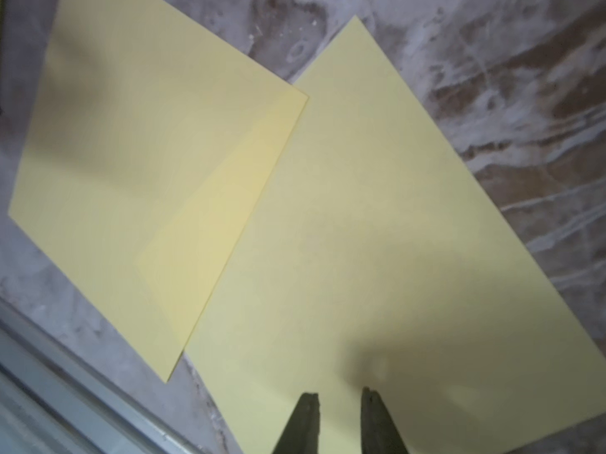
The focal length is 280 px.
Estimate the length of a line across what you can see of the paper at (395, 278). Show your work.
True size ≈ 14.2 cm
Edge pixels: (218, 407), (494, 207)
Apparent size = sqrt((494 - 218)^2 + (407 - 207)^2) = 341 px
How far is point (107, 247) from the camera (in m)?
0.146
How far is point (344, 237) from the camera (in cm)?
10.7
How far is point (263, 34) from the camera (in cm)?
10.9
